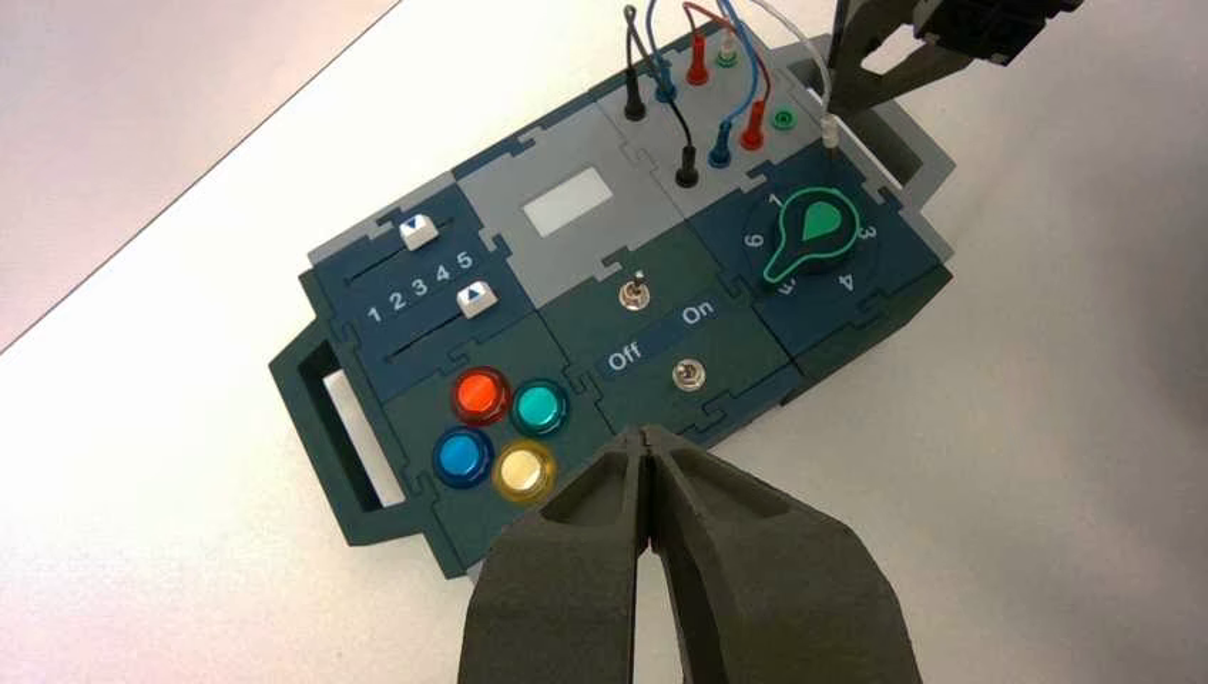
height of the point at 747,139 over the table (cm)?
9.0 centimeters
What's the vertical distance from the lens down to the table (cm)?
40.5 centimeters
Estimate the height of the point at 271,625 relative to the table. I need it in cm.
0.0 centimeters
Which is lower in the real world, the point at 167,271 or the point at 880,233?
the point at 167,271
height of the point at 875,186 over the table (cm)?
8.6 centimeters
